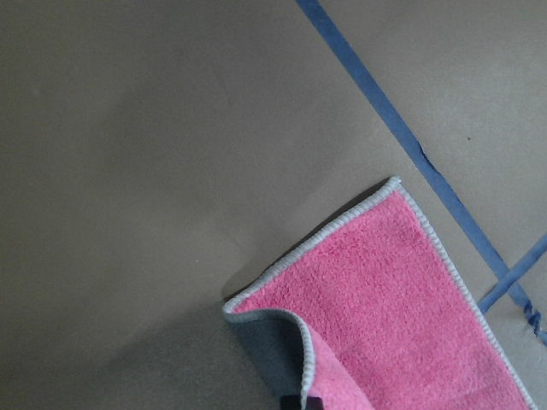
Q1. Next, the distance between the spot at pixel <25, 109> and the spot at pixel <272, 392>. [m]
A1. approximately 0.198 m

Q2. which of the spot at pixel <260, 382> and the spot at pixel <143, 25> does the camera see from farther away
A2. the spot at pixel <260, 382>

Q3. How far back from the lens is the spot at pixel <25, 109>, in m?
A3. approximately 0.189 m

